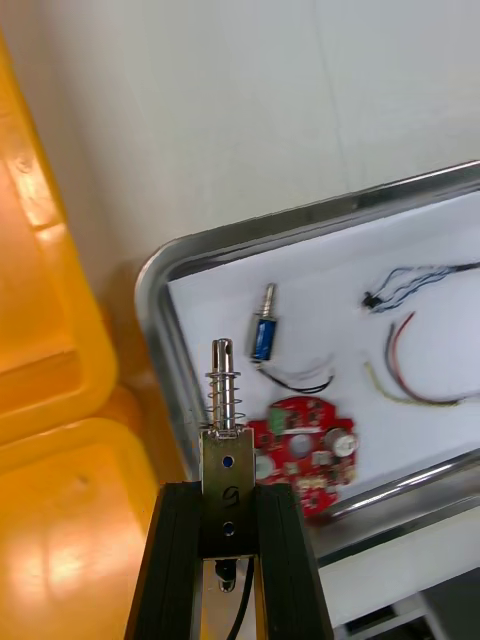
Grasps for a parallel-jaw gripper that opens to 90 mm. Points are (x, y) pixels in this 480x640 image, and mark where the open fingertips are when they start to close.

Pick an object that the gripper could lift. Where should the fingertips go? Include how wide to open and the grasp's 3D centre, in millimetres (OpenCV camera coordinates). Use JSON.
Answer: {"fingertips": [[238, 319], [286, 326]], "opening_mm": 35, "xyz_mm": [22, 9, 270]}

